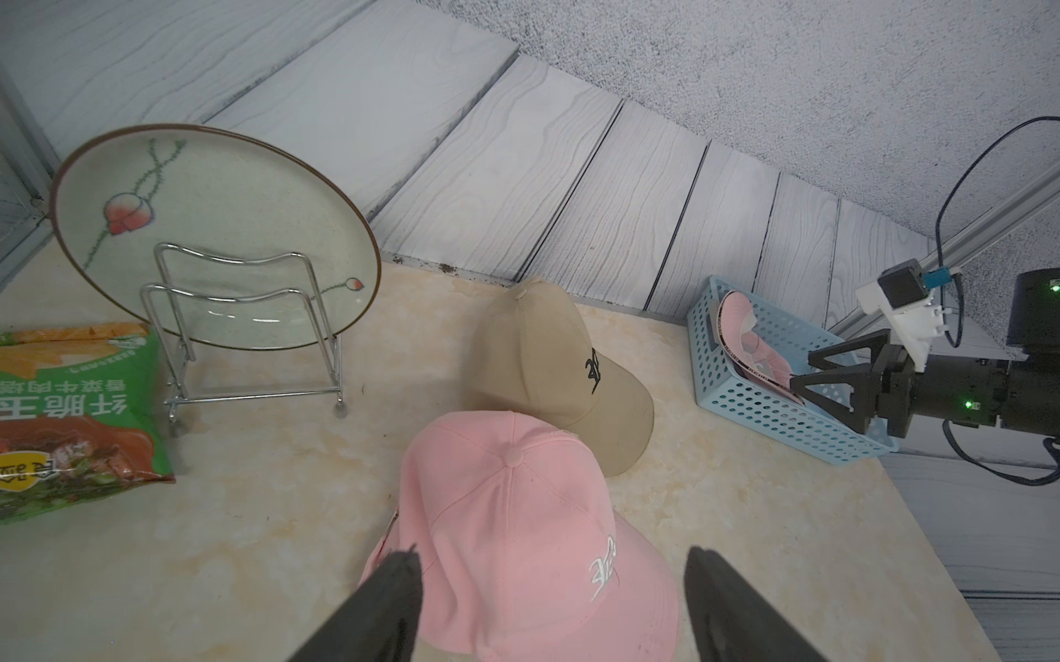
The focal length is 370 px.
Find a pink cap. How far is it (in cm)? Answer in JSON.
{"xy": [546, 582], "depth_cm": 23.9}
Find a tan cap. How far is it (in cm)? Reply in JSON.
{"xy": [535, 370], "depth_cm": 34.7}
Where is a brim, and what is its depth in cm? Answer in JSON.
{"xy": [616, 426], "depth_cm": 42.7}
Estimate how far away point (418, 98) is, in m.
0.356
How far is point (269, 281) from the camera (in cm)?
27.4
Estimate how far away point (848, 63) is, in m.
0.406
